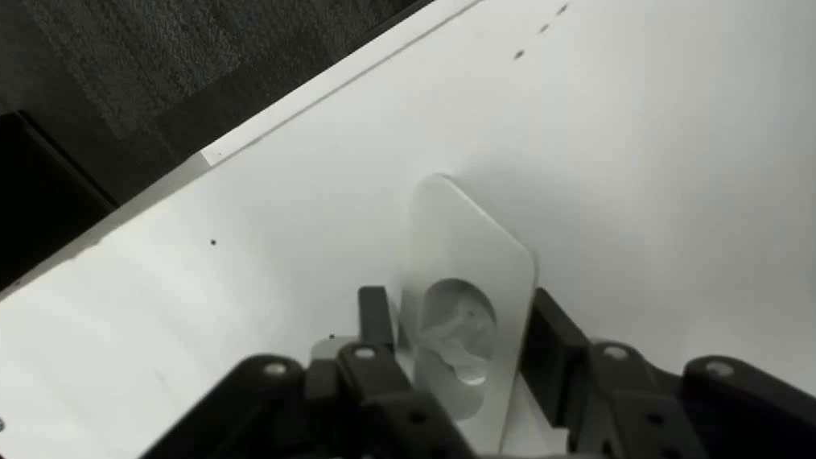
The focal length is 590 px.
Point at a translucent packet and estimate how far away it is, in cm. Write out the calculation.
Position in the image: (477, 234)
Opposite edges: (399, 305), (527, 323)
Apparent size = sqrt((527 - 399)^2 + (323 - 305)^2) = 129 px
Physical size: about 3.5 cm
Distance = focal length * physical size / apparent size = 590 * 3.5 / 129 = 16.0 cm
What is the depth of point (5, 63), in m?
0.887
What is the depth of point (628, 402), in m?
0.101
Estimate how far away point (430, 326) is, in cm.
16.5
